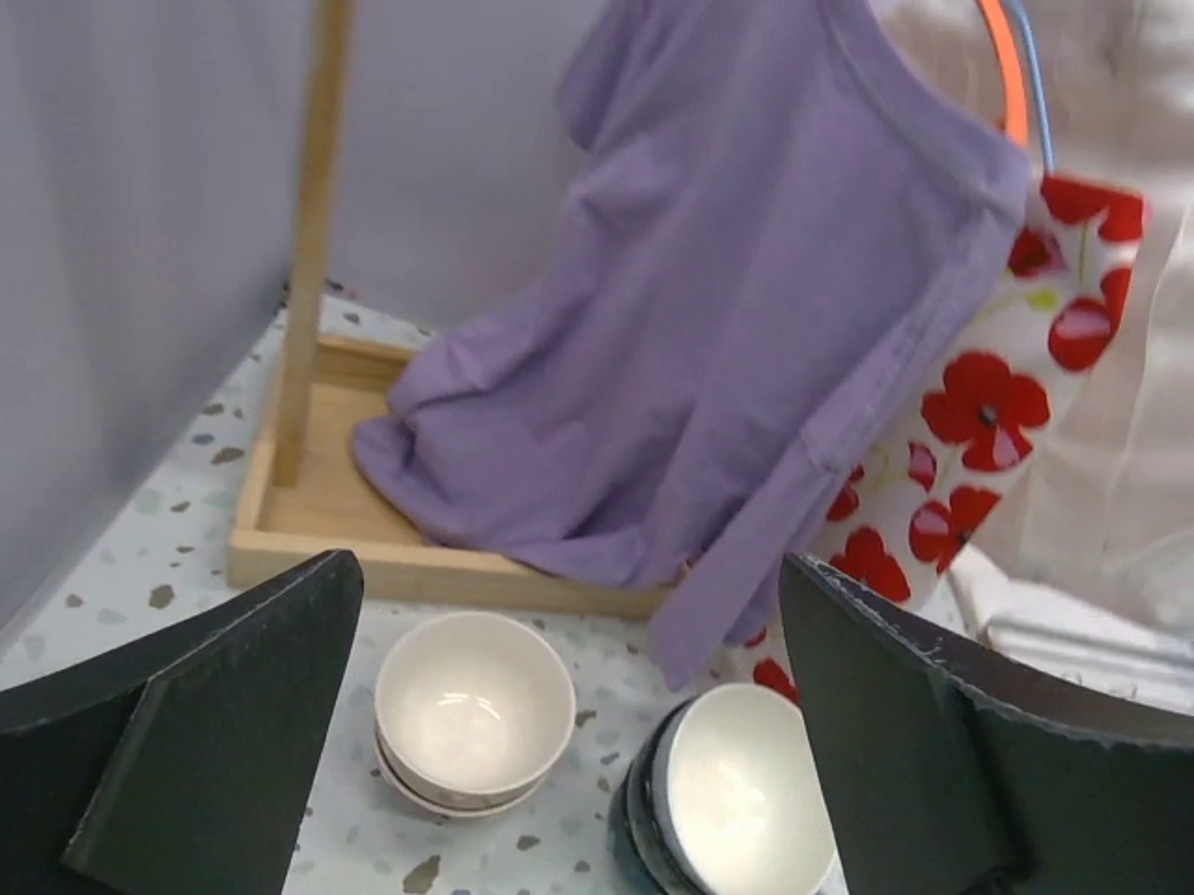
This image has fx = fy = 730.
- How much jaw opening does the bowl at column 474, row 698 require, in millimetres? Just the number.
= 114
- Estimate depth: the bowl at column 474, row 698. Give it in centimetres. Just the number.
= 47.0
